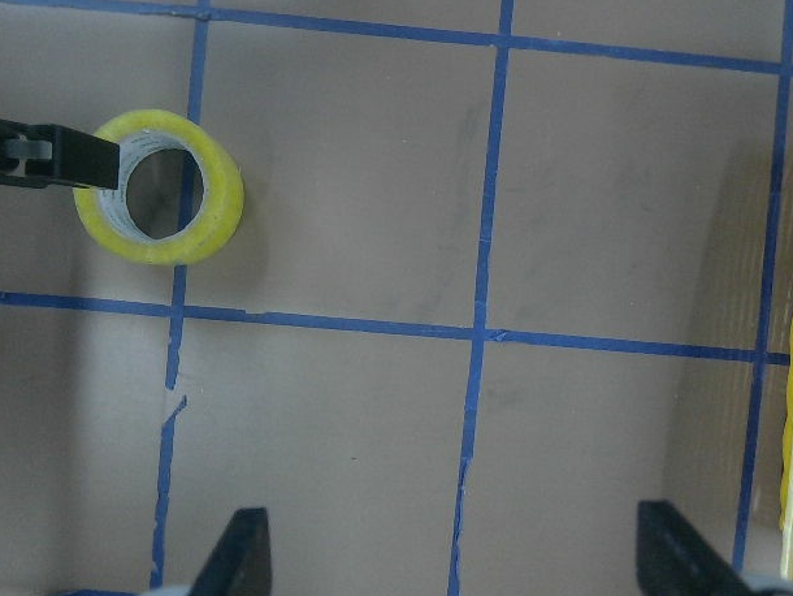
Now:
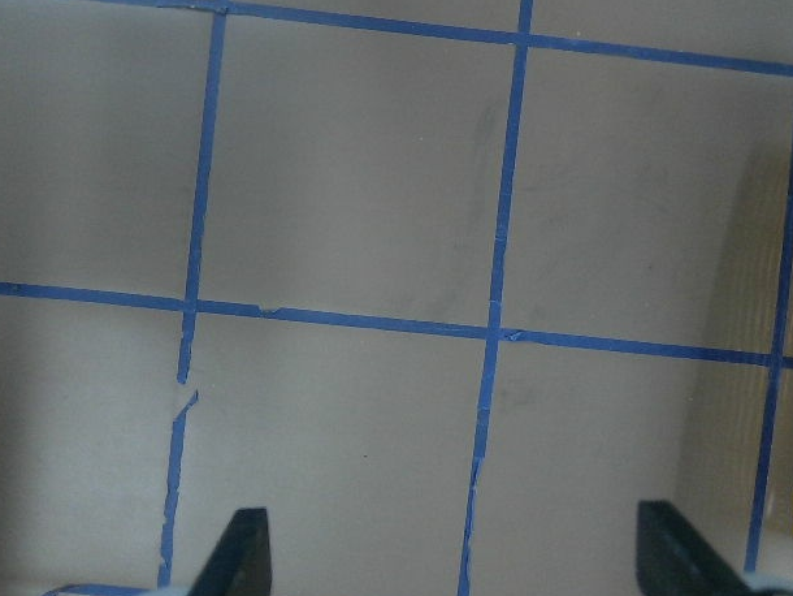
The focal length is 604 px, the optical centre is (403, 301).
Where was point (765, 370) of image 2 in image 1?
[749, 366]
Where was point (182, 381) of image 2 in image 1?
[171, 387]
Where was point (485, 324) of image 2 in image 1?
[471, 325]
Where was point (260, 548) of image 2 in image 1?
on the gripper
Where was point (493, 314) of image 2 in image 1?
[478, 315]
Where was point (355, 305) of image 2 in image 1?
[341, 308]
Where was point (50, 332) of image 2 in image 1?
[38, 340]
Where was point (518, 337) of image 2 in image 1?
[503, 338]
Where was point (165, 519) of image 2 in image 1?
[156, 524]
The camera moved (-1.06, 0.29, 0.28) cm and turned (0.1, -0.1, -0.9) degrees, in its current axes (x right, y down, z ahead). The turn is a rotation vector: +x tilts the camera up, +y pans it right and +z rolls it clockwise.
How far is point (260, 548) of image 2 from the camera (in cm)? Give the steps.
Same point in image 1: it moves with the camera, so can't triangulate
Estimated depth ≈ 13.7 cm
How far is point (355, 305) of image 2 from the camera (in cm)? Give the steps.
Same point in image 1: (341, 308)
Lens distortion: small
Without the rotation = (341, 308) rotated by (-0.1, 0.1, 0.9) degrees = (342, 308)
Shift in x = 342 - 355 = -13 px
Pixels from centre = 342 - 403 = -61 px
Depth = (focal length × move right - pixels from centre × move ahead) / shift = (604 × (-1.06) - (-61) × 0.28) / (-13) = (-640.24 - (-17.08)) / (-13) = -623.16 / (-13) = 47.9 cm
